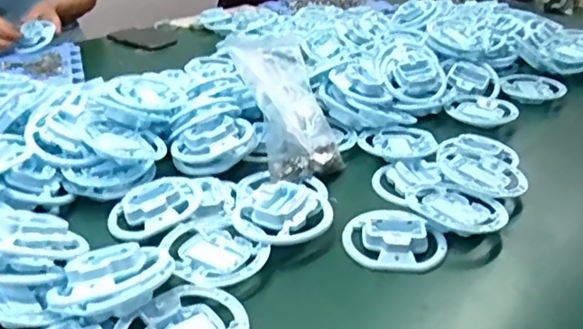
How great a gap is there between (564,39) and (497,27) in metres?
0.13

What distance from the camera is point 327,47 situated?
108.2cm

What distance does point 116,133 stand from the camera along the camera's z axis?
27.59 inches

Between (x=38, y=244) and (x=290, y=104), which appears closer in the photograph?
(x=38, y=244)

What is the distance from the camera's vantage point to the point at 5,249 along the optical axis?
0.48 meters

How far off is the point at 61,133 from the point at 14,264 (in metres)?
0.23

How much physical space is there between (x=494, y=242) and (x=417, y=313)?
6.03 inches

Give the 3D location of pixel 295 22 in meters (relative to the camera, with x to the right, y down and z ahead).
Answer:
(0.009, -0.318, 1.232)

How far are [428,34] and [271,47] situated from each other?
0.34m

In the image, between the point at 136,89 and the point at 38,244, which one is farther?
the point at 136,89

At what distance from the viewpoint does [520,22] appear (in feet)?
3.58

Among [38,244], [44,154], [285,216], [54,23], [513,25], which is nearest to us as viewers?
[38,244]

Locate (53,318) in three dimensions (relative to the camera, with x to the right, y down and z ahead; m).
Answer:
(-0.196, 0.127, 0.454)

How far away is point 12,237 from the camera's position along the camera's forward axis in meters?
0.49

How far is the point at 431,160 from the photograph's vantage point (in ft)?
2.32

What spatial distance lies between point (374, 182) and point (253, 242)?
212 mm

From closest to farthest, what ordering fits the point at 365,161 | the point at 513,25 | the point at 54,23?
1. the point at 365,161
2. the point at 513,25
3. the point at 54,23

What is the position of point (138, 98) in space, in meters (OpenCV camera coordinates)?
(-0.213, -0.093, 0.769)

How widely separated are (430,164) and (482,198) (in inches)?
3.39

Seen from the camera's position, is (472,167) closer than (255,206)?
No

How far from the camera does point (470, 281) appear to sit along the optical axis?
533 mm

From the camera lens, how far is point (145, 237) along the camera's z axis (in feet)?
1.90

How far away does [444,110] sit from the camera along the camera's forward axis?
0.85 m
